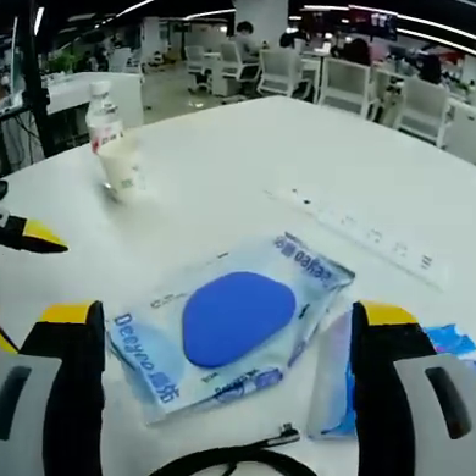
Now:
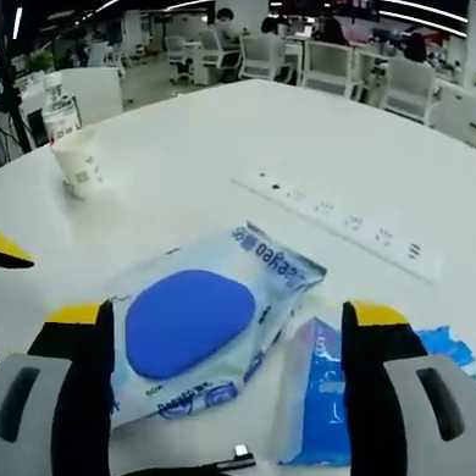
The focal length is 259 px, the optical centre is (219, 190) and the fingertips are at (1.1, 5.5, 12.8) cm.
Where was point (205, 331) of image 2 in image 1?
[252, 325]
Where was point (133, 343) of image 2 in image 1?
[189, 336]
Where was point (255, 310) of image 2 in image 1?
[296, 307]
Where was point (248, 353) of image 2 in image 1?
[291, 343]
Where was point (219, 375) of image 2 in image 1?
[265, 362]
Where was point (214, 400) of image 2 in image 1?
[262, 384]
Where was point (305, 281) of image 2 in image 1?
[338, 283]
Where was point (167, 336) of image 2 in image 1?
[221, 329]
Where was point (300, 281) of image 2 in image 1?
[334, 283]
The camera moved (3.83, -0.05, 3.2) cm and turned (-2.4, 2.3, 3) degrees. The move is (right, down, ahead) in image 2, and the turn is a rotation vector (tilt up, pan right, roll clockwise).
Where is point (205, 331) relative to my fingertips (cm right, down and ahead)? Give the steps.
Same point in image 1: (252, 325)
Lens distortion: too large to triangulate
Estimated depth ≈ 17.4 cm
Right of the camera ≈ -1.1 cm
Down from the camera ≈ 10.7 cm
From the fingertips = (right, down, depth) − fingertips = (-1.1, 10.7, 17.4) − (1.1, 5.5, 12.8) = (-2.2, 5.2, 4.6) cm
Between the fingers? no
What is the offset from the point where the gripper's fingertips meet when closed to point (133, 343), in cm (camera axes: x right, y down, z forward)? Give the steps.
Same point in image 1: (189, 336)
Lens distortion: too large to triangulate
Estimated depth ≈ 16.1 cm
Right of the camera ≈ -6.5 cm
Down from the camera ≈ 11.5 cm
From the fingertips = (right, down, depth) − fingertips = (-6.5, 11.5, 16.1) − (1.1, 5.5, 12.8) = (-7.6, 6.0, 3.3) cm
Between the fingers? no
